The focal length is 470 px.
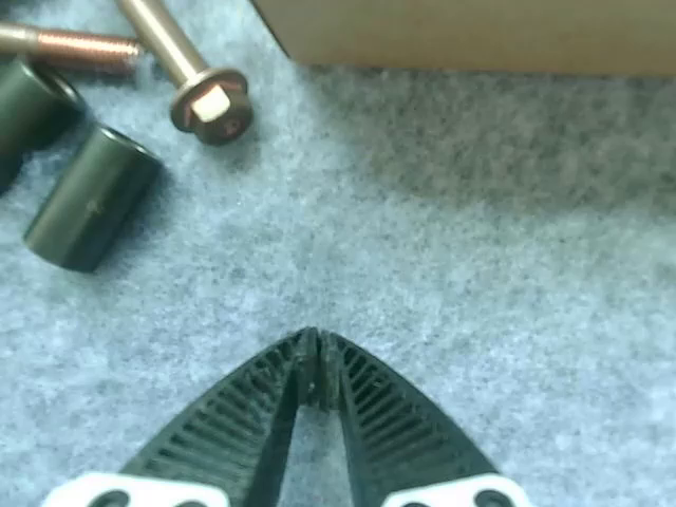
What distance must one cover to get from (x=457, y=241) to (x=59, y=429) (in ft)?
0.390

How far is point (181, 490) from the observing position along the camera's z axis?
0.069 meters

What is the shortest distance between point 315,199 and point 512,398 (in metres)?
0.070

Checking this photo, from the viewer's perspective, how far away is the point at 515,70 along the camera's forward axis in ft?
0.369

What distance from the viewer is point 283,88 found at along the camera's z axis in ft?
0.395

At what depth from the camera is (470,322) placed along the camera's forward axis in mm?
118

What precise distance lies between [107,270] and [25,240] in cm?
2.0

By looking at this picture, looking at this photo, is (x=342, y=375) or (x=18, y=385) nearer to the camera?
(x=342, y=375)

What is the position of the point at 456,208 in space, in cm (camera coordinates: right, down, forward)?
(2.6, -1.1, 11.7)

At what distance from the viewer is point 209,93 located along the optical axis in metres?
0.109

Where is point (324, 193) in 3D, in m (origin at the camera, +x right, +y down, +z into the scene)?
(-0.006, -0.015, 0.120)

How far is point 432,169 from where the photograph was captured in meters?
0.117

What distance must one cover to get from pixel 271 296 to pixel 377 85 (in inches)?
2.34

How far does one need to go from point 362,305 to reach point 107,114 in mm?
83

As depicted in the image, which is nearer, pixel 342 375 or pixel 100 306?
pixel 342 375

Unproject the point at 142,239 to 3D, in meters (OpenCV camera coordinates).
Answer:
(-0.055, -0.004, 0.126)

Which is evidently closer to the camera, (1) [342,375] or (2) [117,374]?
(1) [342,375]

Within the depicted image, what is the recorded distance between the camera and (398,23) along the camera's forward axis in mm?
88

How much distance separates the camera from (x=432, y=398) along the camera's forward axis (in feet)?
0.394

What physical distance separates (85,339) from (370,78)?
0.334ft

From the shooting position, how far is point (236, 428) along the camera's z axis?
0.287 feet
